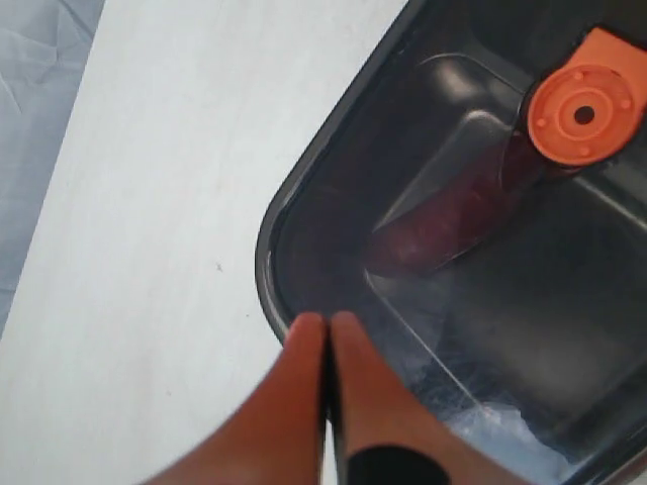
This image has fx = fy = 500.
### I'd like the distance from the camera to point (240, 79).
I'd say 12.9 in.

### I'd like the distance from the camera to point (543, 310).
I'd say 8.1 in.

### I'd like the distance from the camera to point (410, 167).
I'd say 9.6 in.

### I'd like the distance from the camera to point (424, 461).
I'd say 2.5 in.

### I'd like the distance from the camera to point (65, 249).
I'd say 16.8 in.

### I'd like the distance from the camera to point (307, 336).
I'd say 4.0 in.

